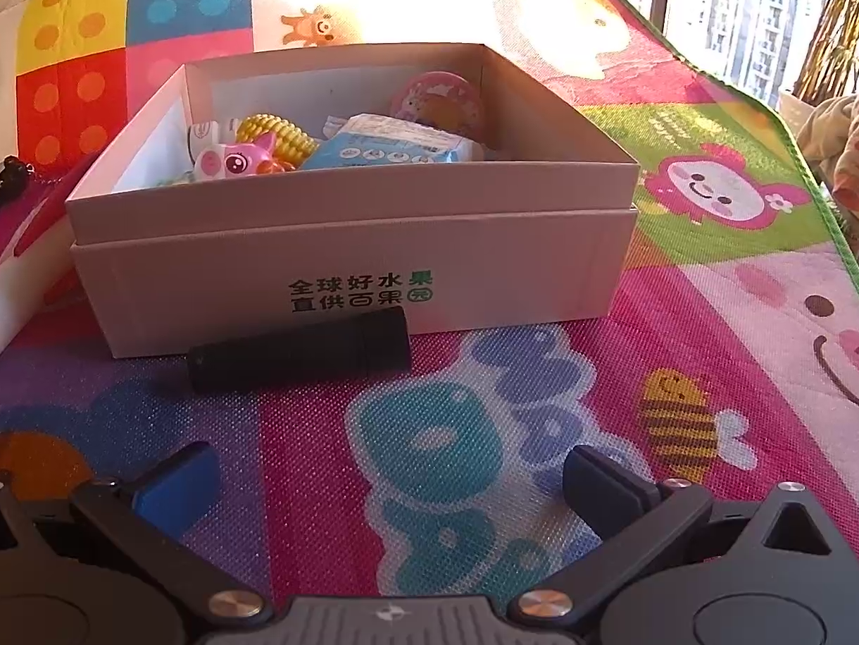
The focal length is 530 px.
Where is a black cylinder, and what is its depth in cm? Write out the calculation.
Position in the image: (299, 359)
Edge pixels: (187, 367), (409, 338)
Span in pixels = √((409 - 187)² + (367 - 338)²) = 224 px
Physical span ≈ 7.5 cm
Depth = focal length × physical span / span in pixels = 530 × 7.5 / 224 = 17.7 cm
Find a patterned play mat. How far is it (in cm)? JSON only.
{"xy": [700, 343], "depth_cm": 19.4}
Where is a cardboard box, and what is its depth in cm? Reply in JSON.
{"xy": [355, 280], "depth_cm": 17.4}
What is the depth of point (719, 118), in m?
0.37
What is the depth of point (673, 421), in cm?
16.5
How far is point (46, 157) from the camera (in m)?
0.33
